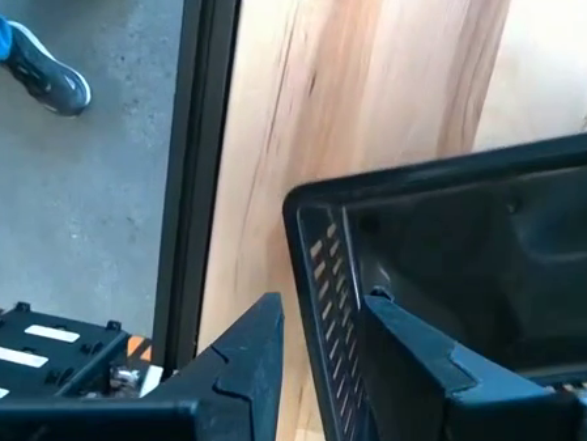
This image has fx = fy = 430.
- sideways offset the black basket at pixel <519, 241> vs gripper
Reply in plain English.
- 83 millimeters right to line up with the black basket at pixel <519, 241>.
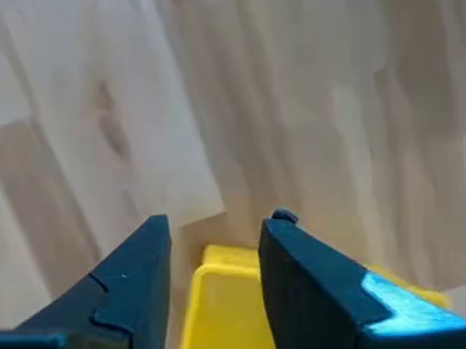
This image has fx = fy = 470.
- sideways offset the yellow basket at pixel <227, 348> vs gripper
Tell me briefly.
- 27 millimeters right to line up with the yellow basket.
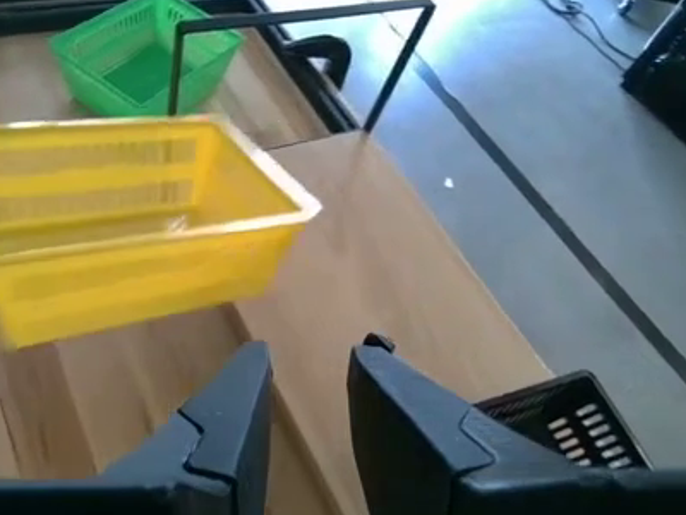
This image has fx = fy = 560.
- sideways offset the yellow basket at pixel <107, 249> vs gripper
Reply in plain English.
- 79 millimeters left to line up with the yellow basket at pixel <107, 249>.
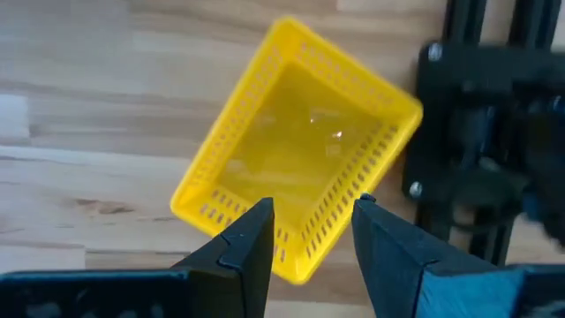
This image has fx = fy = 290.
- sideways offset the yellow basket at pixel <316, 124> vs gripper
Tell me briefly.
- 13 millimeters right to line up with the yellow basket.
